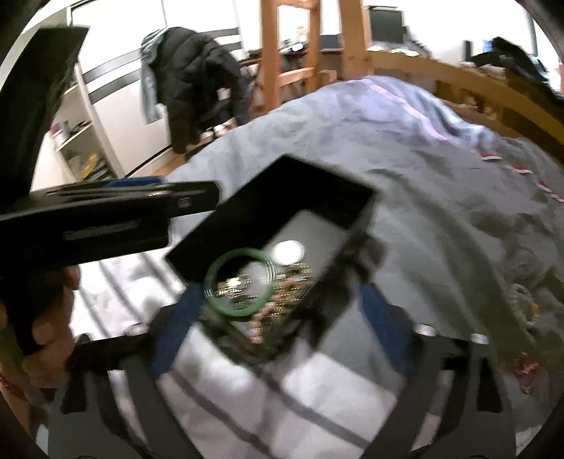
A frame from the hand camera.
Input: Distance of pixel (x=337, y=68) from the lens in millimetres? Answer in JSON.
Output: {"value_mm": 1396}
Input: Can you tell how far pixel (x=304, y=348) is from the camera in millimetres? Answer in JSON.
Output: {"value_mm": 160}
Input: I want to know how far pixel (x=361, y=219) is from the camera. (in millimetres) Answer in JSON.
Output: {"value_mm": 168}
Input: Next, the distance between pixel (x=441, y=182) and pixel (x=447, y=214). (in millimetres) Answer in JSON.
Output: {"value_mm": 90}
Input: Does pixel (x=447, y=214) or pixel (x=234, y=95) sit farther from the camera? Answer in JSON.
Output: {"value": "pixel (x=234, y=95)"}
